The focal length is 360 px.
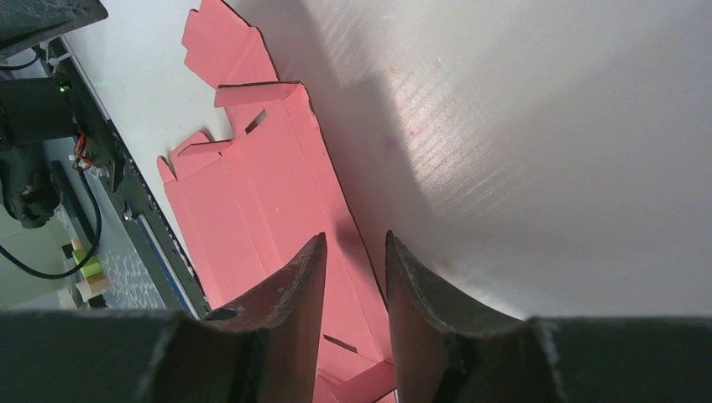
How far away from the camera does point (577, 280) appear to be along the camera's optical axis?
0.362ft

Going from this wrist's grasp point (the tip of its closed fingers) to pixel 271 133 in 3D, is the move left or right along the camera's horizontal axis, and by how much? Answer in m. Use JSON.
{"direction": "left", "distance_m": 0.041}

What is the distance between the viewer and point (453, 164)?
0.126 meters

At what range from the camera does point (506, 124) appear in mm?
110

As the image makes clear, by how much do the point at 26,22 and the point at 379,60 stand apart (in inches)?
6.00

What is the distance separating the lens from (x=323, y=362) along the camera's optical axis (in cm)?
21.4

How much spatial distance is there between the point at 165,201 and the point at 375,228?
24.6 cm

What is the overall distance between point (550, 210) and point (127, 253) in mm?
509

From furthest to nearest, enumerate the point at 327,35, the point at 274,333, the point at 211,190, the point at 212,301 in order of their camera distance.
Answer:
the point at 212,301
the point at 211,190
the point at 327,35
the point at 274,333

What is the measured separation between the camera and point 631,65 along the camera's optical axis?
0.087 meters

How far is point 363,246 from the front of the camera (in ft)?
0.524

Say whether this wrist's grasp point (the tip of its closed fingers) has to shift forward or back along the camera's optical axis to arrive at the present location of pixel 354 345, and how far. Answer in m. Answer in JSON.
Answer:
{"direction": "forward", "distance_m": 0.036}

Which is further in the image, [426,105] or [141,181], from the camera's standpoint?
[141,181]

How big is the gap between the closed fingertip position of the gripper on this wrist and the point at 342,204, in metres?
0.019

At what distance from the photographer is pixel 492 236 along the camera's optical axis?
0.409ft

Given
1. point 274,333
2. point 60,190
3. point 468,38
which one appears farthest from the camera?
point 60,190

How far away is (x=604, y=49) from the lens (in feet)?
0.293

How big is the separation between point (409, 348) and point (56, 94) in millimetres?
457

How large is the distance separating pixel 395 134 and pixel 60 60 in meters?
0.433

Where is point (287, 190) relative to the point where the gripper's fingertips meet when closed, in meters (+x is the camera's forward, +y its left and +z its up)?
(0.034, 0.035, 0.023)

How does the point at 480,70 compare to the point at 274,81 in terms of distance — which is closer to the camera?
the point at 480,70

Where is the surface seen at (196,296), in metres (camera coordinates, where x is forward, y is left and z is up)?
(0.346, 0.156, -0.091)

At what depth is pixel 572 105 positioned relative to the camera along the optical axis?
0.097 meters

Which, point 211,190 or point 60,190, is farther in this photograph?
point 60,190

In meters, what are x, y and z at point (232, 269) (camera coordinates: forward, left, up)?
(0.263, 0.092, -0.050)

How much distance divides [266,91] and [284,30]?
34 millimetres

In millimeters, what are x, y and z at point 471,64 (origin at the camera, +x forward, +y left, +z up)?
(112, -35, 43)
